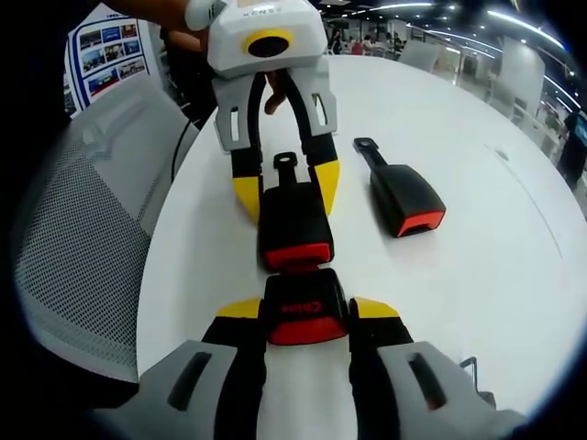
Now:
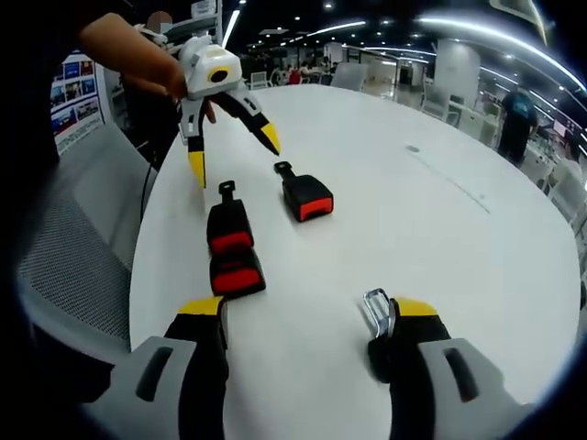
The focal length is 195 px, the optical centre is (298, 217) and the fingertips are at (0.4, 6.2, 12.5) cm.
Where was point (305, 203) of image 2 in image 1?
[412, 214]
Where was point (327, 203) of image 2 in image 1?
[437, 218]
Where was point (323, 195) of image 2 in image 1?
[435, 207]
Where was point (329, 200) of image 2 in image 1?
[441, 214]
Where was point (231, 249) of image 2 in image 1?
[300, 269]
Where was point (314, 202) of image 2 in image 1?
[423, 214]
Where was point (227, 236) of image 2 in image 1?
[295, 247]
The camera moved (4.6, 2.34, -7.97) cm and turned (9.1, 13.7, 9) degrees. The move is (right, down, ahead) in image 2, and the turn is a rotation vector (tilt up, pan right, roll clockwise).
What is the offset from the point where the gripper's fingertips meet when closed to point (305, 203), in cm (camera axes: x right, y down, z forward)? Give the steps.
Same point in image 1: (412, 214)
Lens distortion: too large to triangulate
Estimated depth ~ 22.4 cm
Right of the camera = (x - centre x) * depth / focal length = (305 - 298) * 22.4 / 195 = 0.8 cm
Down from the camera = (y - centre y) * depth / focal length = (203 - 217) * 22.4 / 195 = -1.6 cm
Offset = (right, down, depth) - fingertips = (0.8, -1.6, 22.4) - (0.4, 6.2, 12.5) = (0.4, -7.8, 9.9) cm
Between the fingers? no
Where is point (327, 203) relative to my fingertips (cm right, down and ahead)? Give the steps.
Same point in image 1: (437, 218)
Lens distortion: too large to triangulate
Estimated depth ~ 23.4 cm
Right of the camera = (x - centre x) * depth / focal length = (327 - 298) * 23.4 / 195 = 3.5 cm
Down from the camera = (y - centre y) * depth / focal length = (203 - 217) * 23.4 / 195 = -1.7 cm
Offset = (right, down, depth) - fingertips = (3.5, -1.7, 23.4) - (0.4, 6.2, 12.5) = (3.1, -7.9, 10.9) cm
Between the fingers? no
